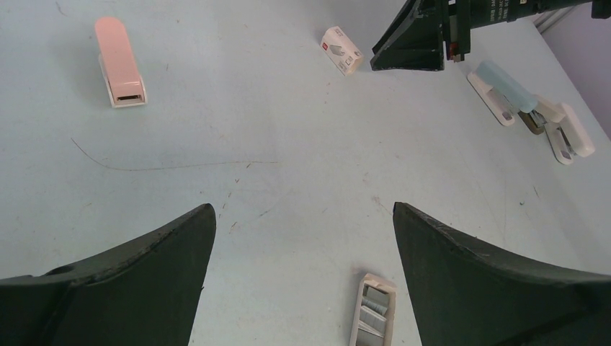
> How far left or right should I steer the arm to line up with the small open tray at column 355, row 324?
right 4.1 cm
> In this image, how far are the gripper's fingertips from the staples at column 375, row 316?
about 16.3 cm
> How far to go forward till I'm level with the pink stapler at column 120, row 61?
about 14.4 cm
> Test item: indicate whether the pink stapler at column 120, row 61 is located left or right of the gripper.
left
